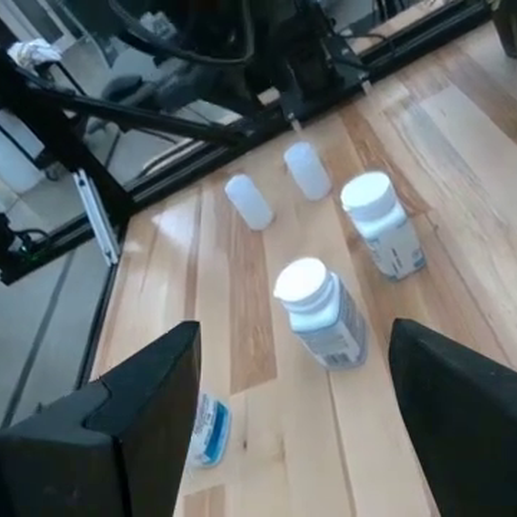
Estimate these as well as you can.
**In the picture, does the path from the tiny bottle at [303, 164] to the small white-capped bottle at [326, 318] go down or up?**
Down.

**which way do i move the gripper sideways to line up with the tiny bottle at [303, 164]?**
Right.

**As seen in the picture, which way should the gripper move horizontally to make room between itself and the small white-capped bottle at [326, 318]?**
Left.

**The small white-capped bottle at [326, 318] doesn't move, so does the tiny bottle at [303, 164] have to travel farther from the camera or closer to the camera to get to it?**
Closer.

